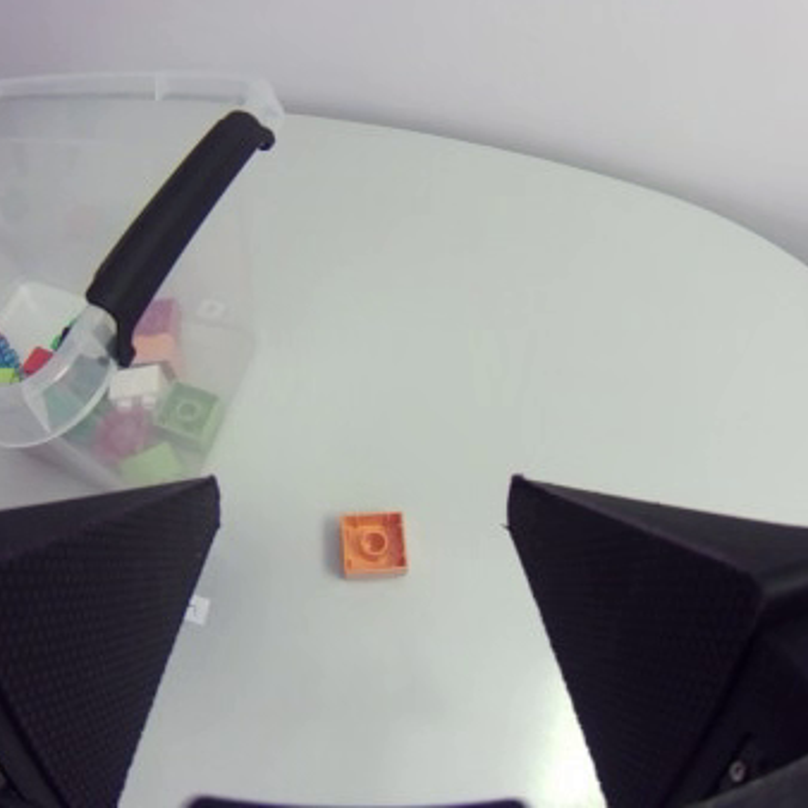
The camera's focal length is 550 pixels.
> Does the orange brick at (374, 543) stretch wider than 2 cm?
Yes
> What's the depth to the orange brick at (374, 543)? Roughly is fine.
About 0.27 m
